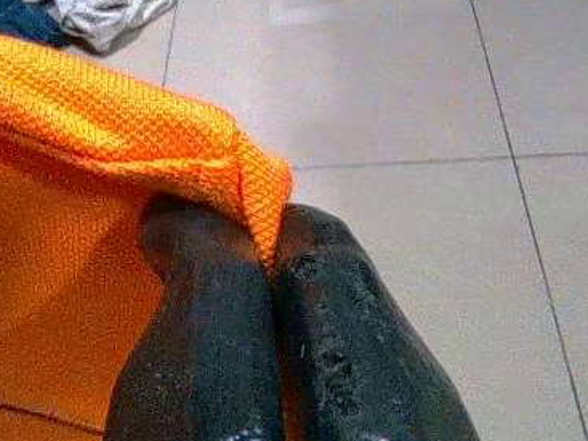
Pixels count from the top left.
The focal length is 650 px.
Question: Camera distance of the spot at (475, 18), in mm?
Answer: 1039 mm.

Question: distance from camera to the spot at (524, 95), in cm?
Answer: 95.7 cm.

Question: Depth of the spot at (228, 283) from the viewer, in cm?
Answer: 7.1 cm.

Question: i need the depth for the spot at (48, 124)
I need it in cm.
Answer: 7.9 cm.

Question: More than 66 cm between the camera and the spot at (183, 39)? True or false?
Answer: True.

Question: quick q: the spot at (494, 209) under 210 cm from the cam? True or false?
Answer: True.

